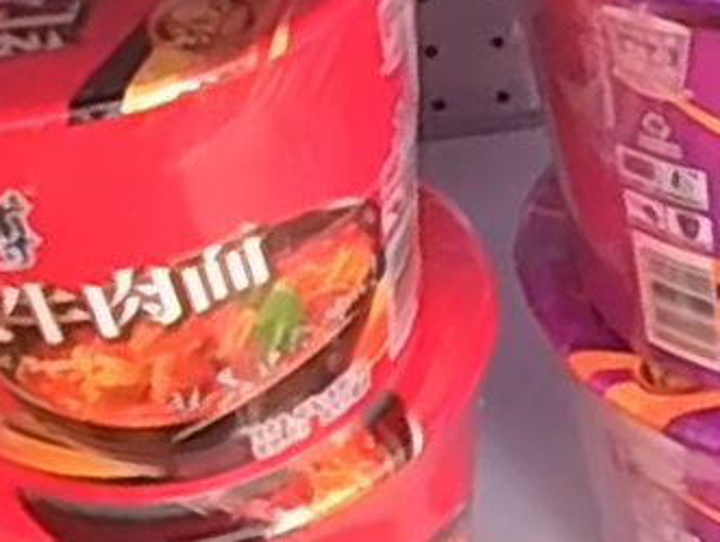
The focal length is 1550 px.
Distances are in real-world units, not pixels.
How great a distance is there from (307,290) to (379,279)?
0.076 feet

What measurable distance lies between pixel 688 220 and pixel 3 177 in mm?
123

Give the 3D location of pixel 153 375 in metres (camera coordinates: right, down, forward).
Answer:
(-0.038, 0.019, 0.290)

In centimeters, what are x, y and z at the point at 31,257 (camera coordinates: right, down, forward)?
(-5.5, -0.2, 26.9)

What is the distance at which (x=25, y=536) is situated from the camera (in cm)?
32.0

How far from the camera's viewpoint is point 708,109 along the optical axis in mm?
264

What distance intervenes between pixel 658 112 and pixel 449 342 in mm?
100

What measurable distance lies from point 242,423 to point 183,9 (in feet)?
0.285

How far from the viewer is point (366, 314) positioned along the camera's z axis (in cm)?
31.2

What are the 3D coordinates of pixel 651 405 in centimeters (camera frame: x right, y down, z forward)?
(6.0, 2.8, 31.8)

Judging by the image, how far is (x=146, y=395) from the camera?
0.293m

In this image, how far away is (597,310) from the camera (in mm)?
342

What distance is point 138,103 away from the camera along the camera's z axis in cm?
24.3

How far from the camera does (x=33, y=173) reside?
0.253 meters

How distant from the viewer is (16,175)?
0.252m

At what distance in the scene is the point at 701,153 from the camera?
273 mm

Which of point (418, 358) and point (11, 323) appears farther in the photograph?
point (418, 358)

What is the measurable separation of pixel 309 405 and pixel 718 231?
0.089 meters
